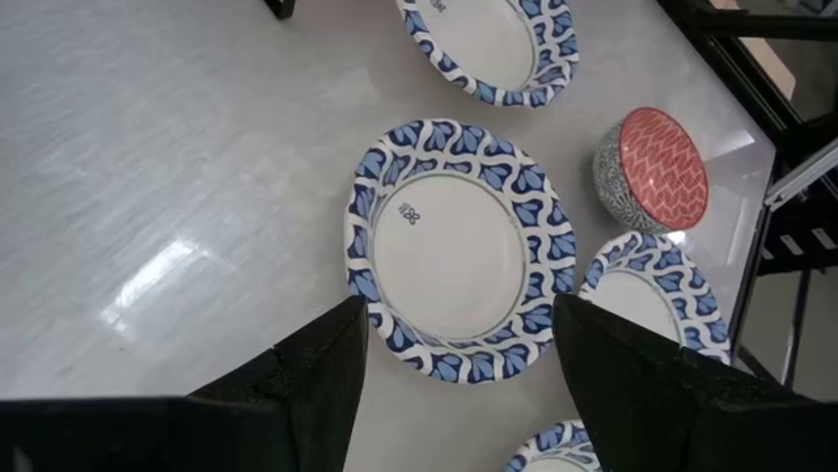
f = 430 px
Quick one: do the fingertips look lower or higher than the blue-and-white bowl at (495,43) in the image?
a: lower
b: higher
a
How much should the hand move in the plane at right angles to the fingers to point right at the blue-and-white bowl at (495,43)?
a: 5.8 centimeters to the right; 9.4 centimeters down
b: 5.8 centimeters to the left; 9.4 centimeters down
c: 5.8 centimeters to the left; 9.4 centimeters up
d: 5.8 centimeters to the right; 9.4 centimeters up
d
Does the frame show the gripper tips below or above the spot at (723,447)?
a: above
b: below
a
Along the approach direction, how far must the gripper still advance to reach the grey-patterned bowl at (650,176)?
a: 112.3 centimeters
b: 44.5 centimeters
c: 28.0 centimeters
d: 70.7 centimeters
c
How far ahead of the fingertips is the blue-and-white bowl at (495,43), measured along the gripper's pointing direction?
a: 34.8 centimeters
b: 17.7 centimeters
a
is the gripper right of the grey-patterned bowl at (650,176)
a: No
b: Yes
a
